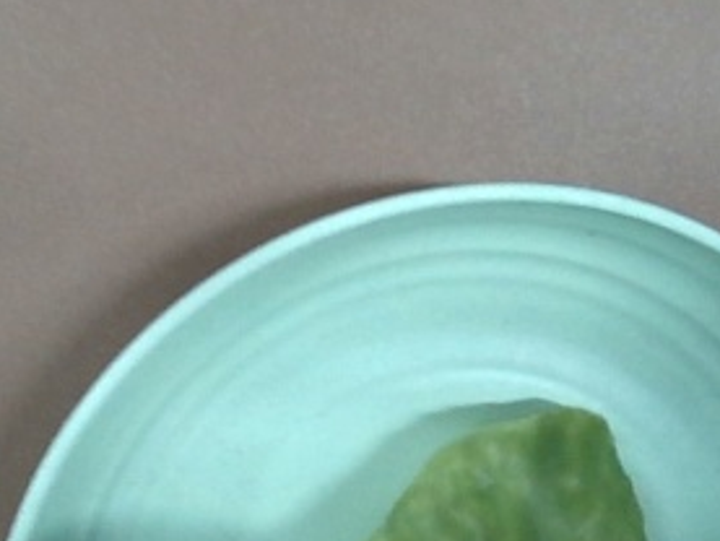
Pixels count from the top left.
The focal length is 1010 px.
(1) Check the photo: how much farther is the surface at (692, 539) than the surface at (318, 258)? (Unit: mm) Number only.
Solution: 38
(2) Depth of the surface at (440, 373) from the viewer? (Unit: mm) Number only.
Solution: 212
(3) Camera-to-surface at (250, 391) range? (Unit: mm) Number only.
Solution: 198
